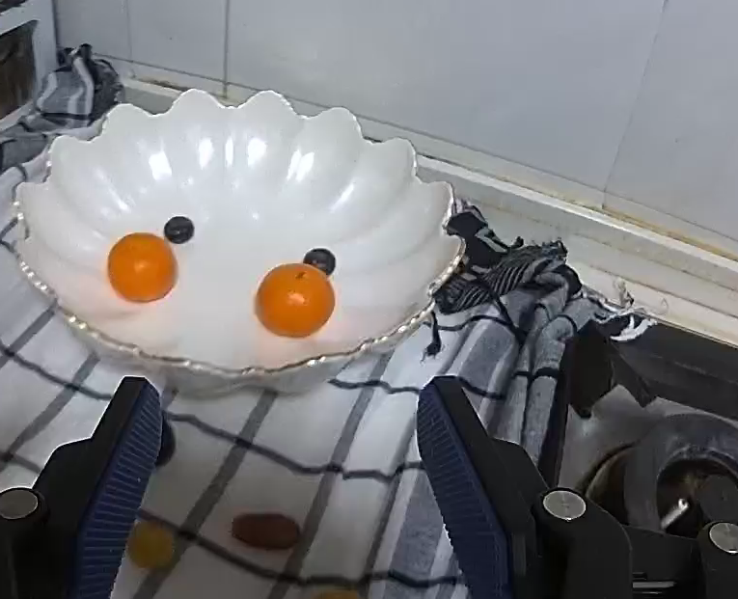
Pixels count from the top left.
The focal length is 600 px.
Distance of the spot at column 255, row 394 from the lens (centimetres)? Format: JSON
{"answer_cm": 33.5}

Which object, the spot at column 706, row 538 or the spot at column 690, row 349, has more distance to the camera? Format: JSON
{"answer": "spot at column 690, row 349"}

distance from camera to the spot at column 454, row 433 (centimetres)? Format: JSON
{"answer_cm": 10.2}

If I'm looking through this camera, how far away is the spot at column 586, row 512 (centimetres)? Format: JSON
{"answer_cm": 8.0}

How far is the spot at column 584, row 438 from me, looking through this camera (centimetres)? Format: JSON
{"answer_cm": 33.8}

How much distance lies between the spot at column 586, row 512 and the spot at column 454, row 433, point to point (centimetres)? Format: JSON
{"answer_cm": 2.9}

